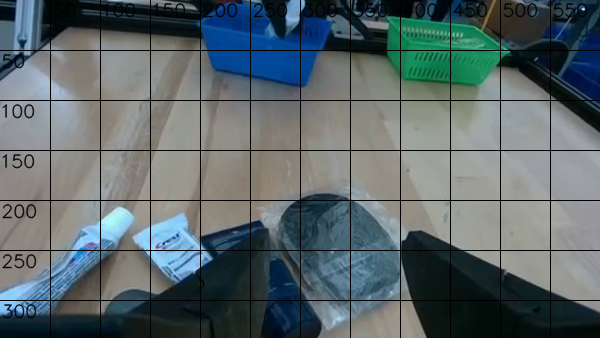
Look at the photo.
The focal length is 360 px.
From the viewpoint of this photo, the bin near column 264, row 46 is 424 mm away.
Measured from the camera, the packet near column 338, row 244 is 252 mm away.
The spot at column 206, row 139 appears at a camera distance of 340 mm.
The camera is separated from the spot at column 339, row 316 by 213 mm.
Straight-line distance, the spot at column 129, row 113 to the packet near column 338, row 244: 248 mm.
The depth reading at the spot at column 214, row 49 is 435 mm.
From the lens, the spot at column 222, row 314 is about 63 mm away.
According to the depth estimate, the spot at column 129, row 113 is 358 mm from the camera.
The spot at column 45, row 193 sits 262 mm from the camera.
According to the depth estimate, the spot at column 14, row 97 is 355 mm from the camera.
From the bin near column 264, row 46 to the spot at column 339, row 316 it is 319 mm.
